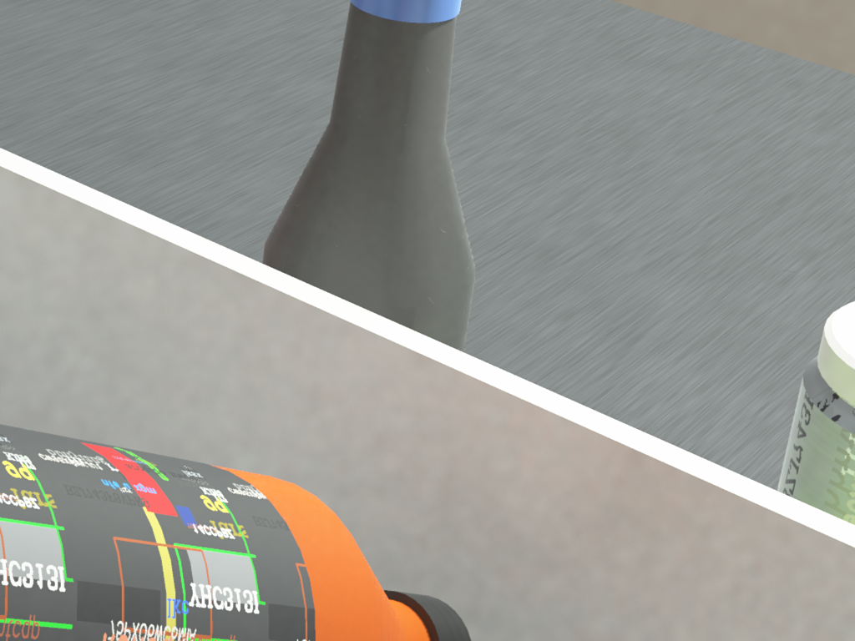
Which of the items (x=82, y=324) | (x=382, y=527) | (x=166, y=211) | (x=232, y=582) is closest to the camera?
(x=232, y=582)

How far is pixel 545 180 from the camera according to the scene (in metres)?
1.112

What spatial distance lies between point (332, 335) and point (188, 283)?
4.5 centimetres

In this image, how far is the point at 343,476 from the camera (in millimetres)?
589

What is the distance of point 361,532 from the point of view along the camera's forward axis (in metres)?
0.592

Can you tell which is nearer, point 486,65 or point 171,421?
point 171,421

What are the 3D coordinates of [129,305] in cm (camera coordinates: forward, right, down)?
(61.5, -7.5, -0.4)

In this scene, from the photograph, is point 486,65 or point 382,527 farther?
point 486,65

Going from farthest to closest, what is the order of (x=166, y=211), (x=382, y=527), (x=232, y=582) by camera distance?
(x=166, y=211) → (x=382, y=527) → (x=232, y=582)

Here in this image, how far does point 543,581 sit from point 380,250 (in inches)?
5.03

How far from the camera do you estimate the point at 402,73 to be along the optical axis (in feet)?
2.108

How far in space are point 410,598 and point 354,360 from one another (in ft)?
0.251

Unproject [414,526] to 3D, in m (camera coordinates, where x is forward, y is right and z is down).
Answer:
(0.581, -0.003, 0.049)

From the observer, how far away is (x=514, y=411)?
55.2cm

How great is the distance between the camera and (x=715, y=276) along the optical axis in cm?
104.1

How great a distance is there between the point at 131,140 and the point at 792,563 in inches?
24.54

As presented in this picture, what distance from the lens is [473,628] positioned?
0.579m

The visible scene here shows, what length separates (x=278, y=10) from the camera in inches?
50.12

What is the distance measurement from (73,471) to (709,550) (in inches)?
6.90

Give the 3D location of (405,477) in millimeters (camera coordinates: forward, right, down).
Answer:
(578, -5, 37)

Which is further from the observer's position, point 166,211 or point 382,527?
point 166,211

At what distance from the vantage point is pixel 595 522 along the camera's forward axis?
1.798 feet

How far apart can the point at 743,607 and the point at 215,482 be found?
0.141 meters
